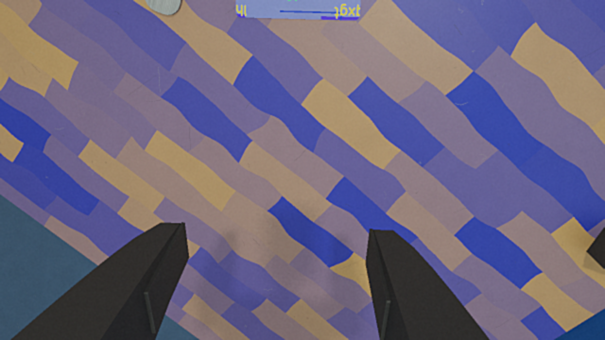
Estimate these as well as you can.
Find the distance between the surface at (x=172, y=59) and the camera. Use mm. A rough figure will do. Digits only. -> 290
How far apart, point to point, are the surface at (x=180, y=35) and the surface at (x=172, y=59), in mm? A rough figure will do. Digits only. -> 19
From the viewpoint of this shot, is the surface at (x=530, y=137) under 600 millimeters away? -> yes
